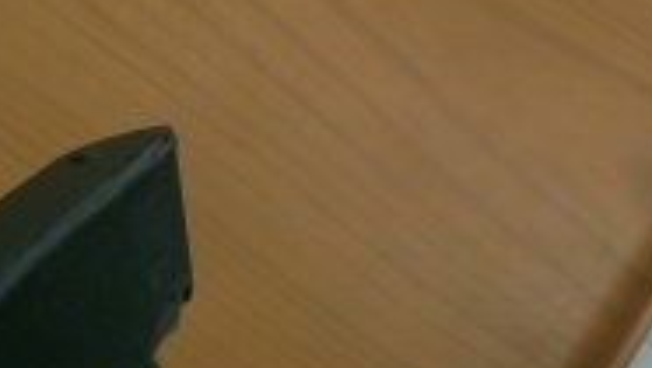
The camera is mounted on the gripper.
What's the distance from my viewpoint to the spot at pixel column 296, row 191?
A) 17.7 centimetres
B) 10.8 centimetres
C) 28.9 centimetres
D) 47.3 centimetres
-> A)
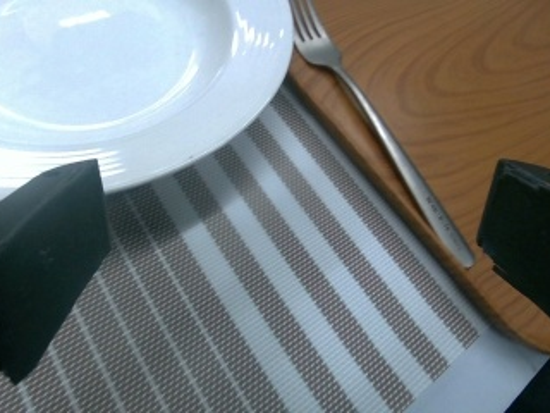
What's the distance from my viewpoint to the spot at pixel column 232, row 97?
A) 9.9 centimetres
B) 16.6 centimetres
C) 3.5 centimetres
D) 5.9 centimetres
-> B)
